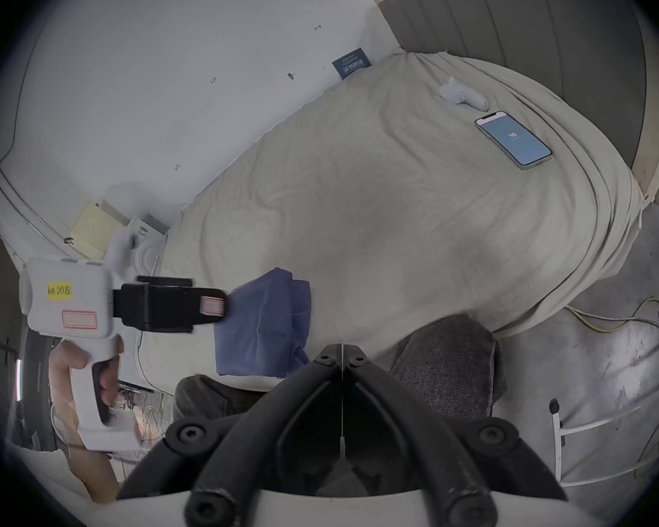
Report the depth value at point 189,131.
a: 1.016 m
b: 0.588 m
a
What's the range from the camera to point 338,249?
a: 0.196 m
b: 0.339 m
b
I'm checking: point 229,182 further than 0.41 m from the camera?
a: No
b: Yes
b
